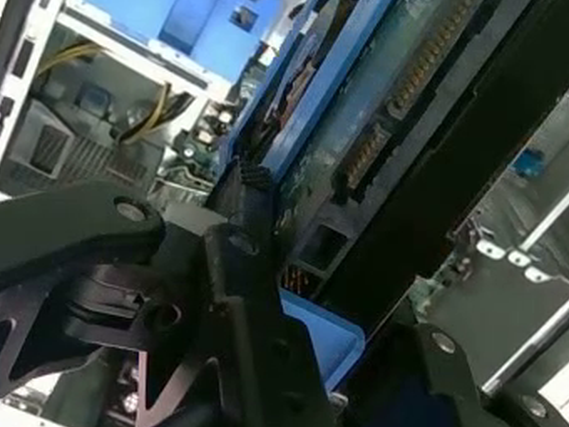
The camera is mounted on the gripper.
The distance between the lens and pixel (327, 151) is 12.8 cm.
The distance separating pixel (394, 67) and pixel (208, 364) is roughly 5.9 cm.
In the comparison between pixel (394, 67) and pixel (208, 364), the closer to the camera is pixel (208, 364).
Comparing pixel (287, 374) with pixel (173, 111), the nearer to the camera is pixel (287, 374).
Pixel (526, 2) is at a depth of 10.3 cm.
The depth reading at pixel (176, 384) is 10.1 cm.
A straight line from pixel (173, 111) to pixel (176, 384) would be 39.7 cm long.
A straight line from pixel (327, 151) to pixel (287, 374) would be 5.5 cm long.
